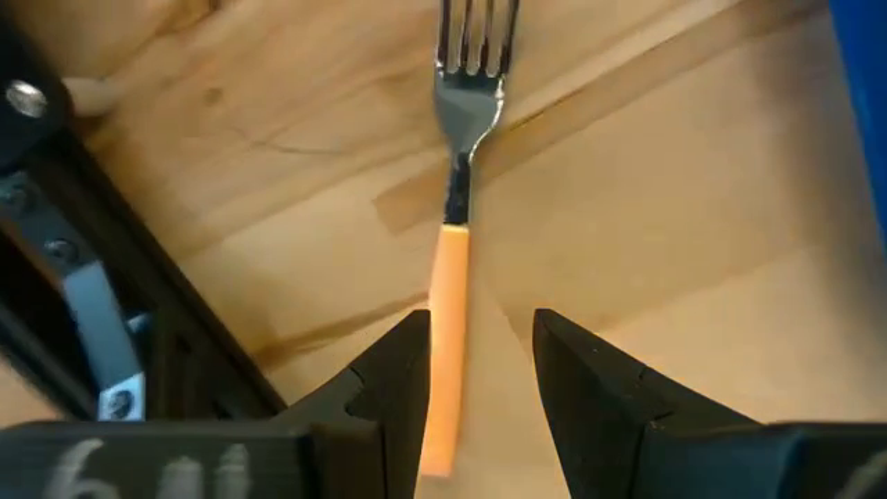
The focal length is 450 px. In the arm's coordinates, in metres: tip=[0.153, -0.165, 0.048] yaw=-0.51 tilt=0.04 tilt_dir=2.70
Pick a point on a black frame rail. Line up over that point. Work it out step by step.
Black frame rail: pixel (97, 277)
Going straight down, the gripper lands at: (480, 243)
Offset right in the picture ≈ -0.135 m
Offset up in the picture ≈ -0.005 m
Picture right, in the arm's axes = (cos(yaw), sin(yaw)) = (cos(-0.51), sin(-0.51)) = (0.873, -0.488)
Picture up, in the arm's axes = (-sin(yaw), cos(yaw)) = (0.488, 0.873)
Move = offset right * picture right + offset up * picture up = -0.135 * (0.873, -0.488) + (-0.005) * (0.488, 0.873) = (-0.120, 0.062) m
New position = tip + move = (0.153, -0.165) + (-0.120, 0.062) = (0.033, -0.103) m
Length of the move = sqrt((-0.120)^2 + 0.062^2) = 0.135 m
Lined up already (within 0.02 m)? 0.135 >= 0.02, so no
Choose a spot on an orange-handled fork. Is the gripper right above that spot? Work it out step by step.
Orange-handled fork: pixel (453, 208)
Going straight down, the gripper lands at: (480, 243)
Offset right in the picture ≈ -0.010 m
Offset up in the picture ≈ 0.016 m
Picture right, in the arm's axes = (cos(yaw), sin(yaw)) = (cos(-0.51), sin(-0.51)) = (0.873, -0.488)
Picture up, in the arm's axes = (-sin(yaw), cos(yaw)) = (0.488, 0.873)
Move = offset right * picture right + offset up * picture up = -0.010 * (0.873, -0.488) + 0.016 * (0.488, 0.873) = (-0.001, 0.019) m
New position = tip + move = (0.153, -0.165) + (-0.001, 0.019) = (0.152, -0.146) m
Length of the move = sqrt((-0.001)^2 + 0.019^2) = 0.019 m
Lined up (within 0.02 m)? 0.019 < 0.02, so yes
